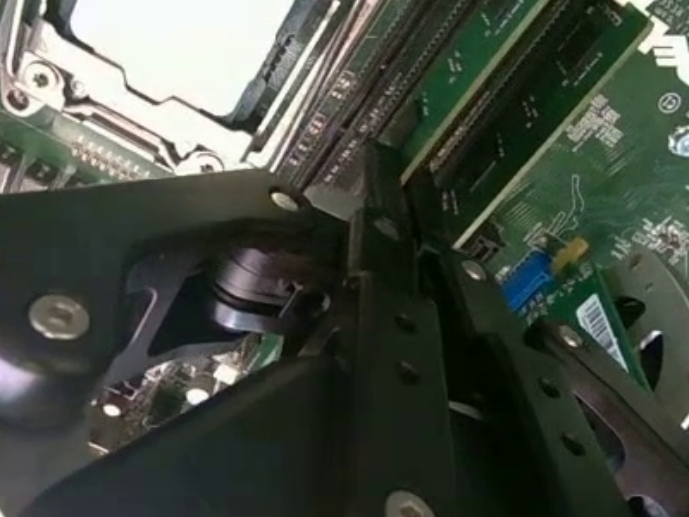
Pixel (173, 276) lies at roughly 0.101 meters from the camera.
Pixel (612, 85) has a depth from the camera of 0.162 meters.
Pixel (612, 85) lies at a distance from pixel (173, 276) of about 0.117 meters.
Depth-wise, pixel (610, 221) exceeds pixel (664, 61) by 0.026 meters.
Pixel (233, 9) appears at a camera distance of 0.150 meters.
